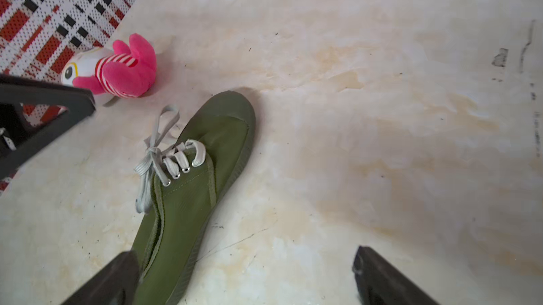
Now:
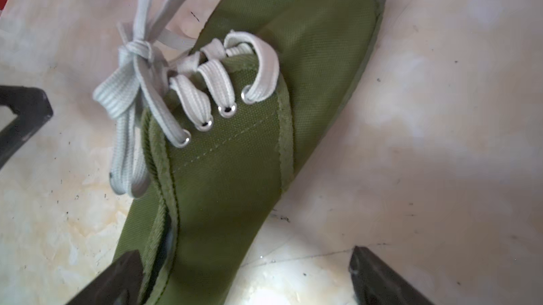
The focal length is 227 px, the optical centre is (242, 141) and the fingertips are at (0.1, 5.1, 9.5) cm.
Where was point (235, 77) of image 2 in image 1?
[189, 156]
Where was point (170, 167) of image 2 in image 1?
[161, 195]
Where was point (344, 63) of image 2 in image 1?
[236, 148]
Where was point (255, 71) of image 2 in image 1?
[195, 154]
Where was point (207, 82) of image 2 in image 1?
[177, 159]
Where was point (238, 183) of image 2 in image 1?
[190, 202]
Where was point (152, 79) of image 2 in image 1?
[156, 159]
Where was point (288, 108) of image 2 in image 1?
[212, 167]
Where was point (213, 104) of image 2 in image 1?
[180, 168]
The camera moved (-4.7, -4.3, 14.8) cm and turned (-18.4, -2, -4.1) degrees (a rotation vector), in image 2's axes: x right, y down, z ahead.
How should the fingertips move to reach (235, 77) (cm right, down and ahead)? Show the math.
Match in image 1: (189, 156)
Lens distortion: small
Without the rotation = (189, 156) rotated by (18.4, 2, 4.1) degrees = (197, 78)
Parallax in x = 197 - 235 = -38 px
Pixels from centre = 197 - 242 = -45 px
Depth = (focal length * move right - pixels from centre * move ahead) / parallax = (227 * (-4.7) - (-45) * 14.8) / (-38) = (-1066.9 - (-666)) / (-38) = -400.9 / (-38) = 10.5 cm
Right of the camera: about -0.3 cm
Down from the camera: about -2.8 cm
From the fingertips = (right, down, depth) - fingertips = (-0.3, -2.8, 10.5) - (0.1, 5.1, 9.5) = (-0.4, -7.9, 1.0) cm
If I closed now, would that point be between the fingertips? no
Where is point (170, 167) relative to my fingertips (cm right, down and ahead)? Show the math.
Match in image 1: (161, 195)
Lens distortion: small, but non-square pixels can throw off triangulation
Depth by eye: about 10.0 cm
Right of the camera = (x - centre x) * depth / focal length = (170 - 242) * 10.0 / 227 = -3.2 cm
Down from the camera = (y - centre y) * depth / focal length = (167 - 141) * 10.0 / 227 = 1.1 cm
From the fingertips = (right, down, depth) - fingertips = (-3.2, 1.1, 10.0) - (0.1, 5.1, 9.5) = (-3.3, -4.0, 0.5) cm
If I closed now, would that point be between the fingertips? no
